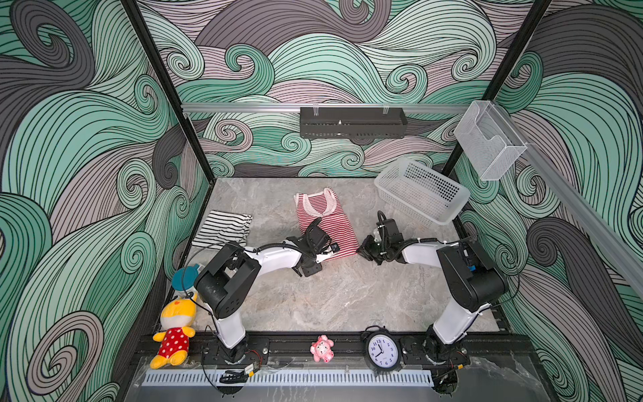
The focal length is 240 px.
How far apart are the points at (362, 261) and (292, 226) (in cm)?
32.4
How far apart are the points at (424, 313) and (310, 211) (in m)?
0.577
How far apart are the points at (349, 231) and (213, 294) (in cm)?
64.4
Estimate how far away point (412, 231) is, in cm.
103.5
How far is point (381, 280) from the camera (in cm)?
89.9
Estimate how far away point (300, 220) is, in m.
1.059
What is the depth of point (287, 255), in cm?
61.0
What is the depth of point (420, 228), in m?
1.047
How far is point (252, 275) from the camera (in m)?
0.479
